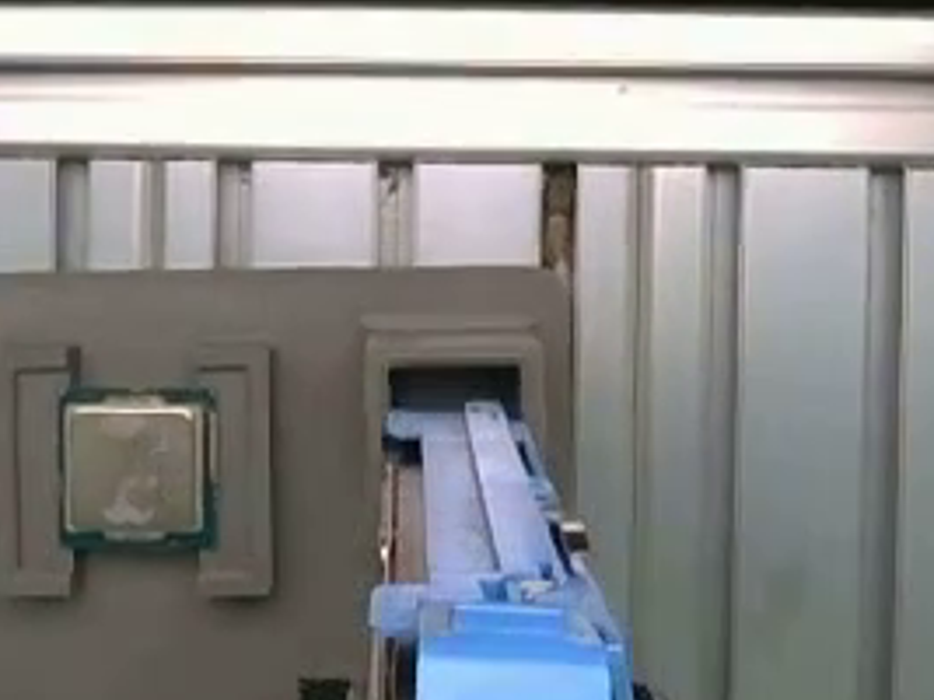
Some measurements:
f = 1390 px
Query: Compute the depth of the processor chip in camera coordinates.
Result: I'd estimate 12.7 in.
Query: Teleop here, how wide is the processor chip so I can set the jaws?
Result: I'd estimate 1.3 in.
